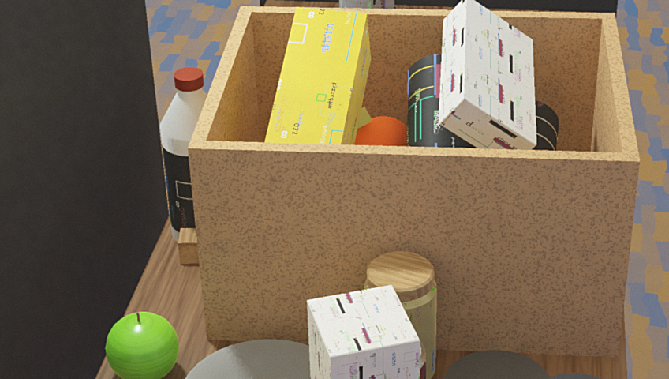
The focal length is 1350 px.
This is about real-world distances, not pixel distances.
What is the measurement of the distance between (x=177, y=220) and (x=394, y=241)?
31.0 centimetres

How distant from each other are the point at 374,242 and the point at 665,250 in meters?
1.95

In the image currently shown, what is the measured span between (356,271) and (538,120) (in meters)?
0.27

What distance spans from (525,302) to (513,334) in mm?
40

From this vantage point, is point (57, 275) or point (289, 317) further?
point (57, 275)

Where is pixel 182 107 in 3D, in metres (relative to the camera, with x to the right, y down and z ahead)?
(-0.157, -0.084, 1.390)

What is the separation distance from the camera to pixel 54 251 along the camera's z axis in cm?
171.9

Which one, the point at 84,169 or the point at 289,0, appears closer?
the point at 84,169

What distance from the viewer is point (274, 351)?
128.7 cm

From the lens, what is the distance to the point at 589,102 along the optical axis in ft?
4.81

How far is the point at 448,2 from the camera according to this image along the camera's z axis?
1.96 metres

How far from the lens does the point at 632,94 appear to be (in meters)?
3.68

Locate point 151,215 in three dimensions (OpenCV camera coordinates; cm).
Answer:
(-29.3, 4.1, 215.4)

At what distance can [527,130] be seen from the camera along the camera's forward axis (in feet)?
4.19

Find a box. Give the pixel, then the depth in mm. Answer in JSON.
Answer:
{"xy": [322, 79], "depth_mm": 1290}

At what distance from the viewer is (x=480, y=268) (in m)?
1.25

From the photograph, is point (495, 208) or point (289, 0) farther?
point (289, 0)

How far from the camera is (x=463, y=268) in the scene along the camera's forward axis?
4.110ft
